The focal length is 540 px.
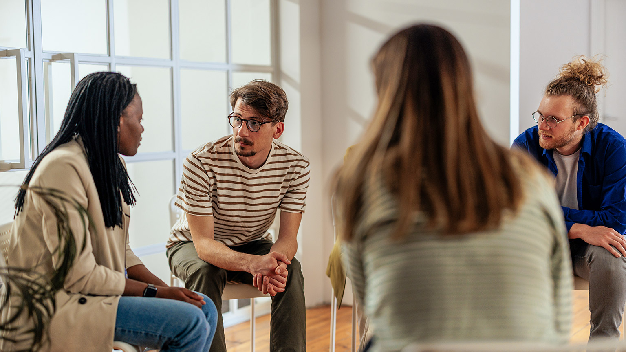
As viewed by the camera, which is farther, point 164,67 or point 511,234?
point 164,67

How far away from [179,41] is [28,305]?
6.12 ft

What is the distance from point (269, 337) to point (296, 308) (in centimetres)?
98

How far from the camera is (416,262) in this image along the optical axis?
84 centimetres

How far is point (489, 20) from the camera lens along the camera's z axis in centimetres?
267

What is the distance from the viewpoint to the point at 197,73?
2.81m

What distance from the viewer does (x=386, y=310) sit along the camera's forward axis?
0.87m

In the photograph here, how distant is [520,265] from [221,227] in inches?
55.4

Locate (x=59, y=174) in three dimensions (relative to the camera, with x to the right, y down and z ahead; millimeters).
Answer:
(-627, -5, 1335)

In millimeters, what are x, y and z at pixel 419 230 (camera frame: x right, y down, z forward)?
(166, 85, 837)

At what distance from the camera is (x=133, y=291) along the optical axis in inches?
59.6

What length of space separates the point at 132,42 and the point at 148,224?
85 cm

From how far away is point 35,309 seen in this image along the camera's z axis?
3.65 ft

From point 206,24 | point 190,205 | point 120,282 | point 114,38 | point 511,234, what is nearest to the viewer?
point 511,234

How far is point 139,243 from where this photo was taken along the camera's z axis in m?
2.58

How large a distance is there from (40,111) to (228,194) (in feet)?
2.49

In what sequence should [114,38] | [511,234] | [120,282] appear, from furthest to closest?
[114,38] > [120,282] > [511,234]

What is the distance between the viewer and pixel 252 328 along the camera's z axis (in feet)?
7.23

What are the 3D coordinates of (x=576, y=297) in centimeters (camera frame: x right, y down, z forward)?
(169, 78, 345)

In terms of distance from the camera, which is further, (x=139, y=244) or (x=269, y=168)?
(x=139, y=244)

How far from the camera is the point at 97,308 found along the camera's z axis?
135 centimetres

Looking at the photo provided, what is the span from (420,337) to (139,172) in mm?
1991

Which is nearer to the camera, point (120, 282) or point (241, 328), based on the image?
point (120, 282)
